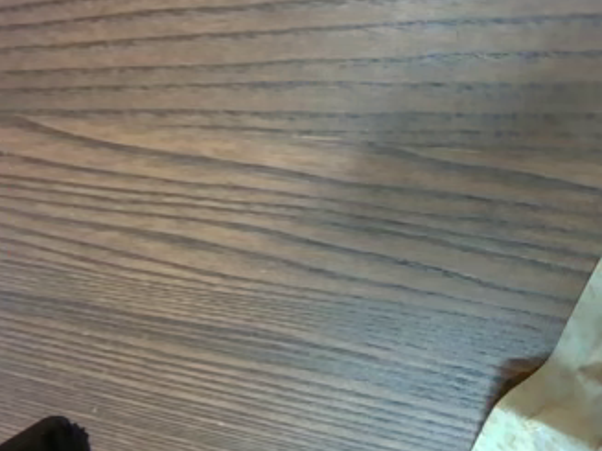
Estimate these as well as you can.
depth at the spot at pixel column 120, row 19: 20 cm
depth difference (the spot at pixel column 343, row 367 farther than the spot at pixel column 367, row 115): 3 cm
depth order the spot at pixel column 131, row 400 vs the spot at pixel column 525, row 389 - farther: The spot at pixel column 131, row 400
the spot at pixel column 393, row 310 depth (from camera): 20 cm
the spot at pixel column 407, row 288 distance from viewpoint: 19 cm
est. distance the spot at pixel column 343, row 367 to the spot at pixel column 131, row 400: 10 cm
